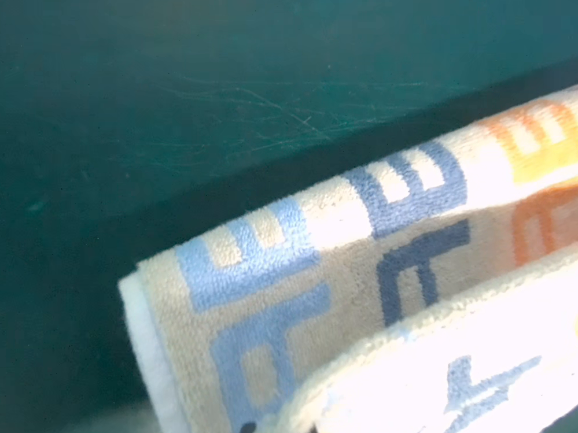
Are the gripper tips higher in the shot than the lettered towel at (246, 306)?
No

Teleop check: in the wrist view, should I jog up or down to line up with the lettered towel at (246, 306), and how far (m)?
Up: 0.010 meters

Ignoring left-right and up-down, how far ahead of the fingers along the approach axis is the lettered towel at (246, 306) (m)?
0.025 meters

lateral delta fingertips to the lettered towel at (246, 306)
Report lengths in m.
Left: 0.008 meters

